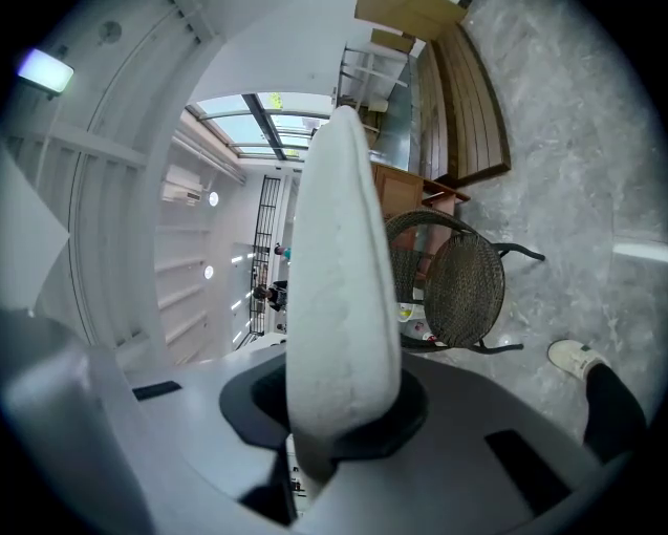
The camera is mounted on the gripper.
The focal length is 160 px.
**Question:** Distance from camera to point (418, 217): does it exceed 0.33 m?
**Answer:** yes

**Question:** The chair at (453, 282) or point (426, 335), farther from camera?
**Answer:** point (426, 335)

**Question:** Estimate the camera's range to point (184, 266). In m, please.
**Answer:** roughly 4.712 m

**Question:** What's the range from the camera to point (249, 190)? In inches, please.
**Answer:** roughly 264.6 in

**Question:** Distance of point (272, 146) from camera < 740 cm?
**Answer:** yes

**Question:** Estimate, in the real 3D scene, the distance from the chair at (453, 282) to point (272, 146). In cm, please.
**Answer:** roughly 643.2 cm

